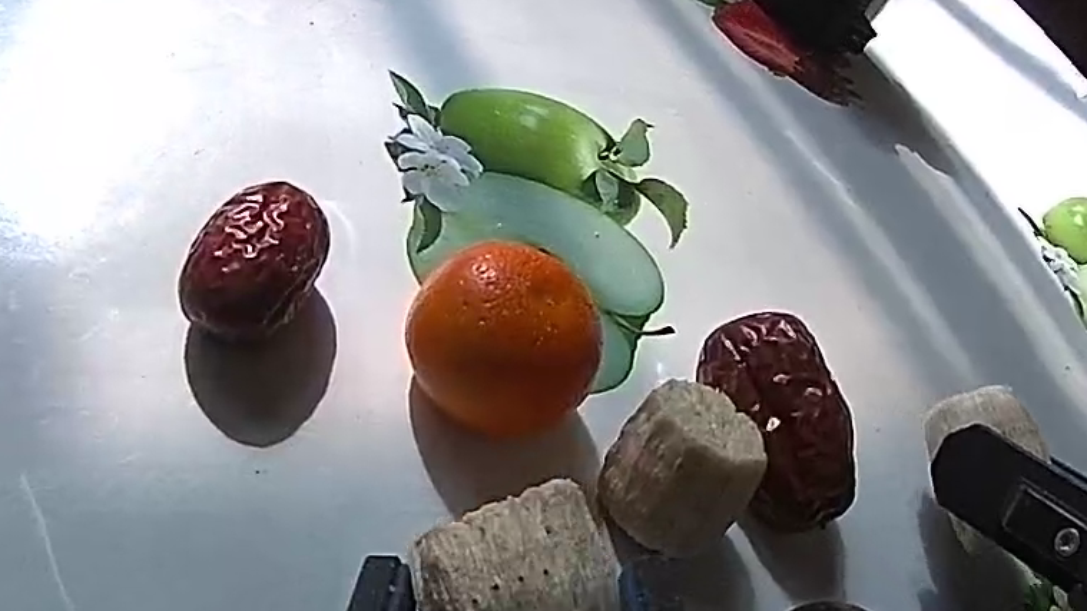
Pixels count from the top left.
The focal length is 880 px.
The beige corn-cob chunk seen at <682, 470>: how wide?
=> 0.025 meters.
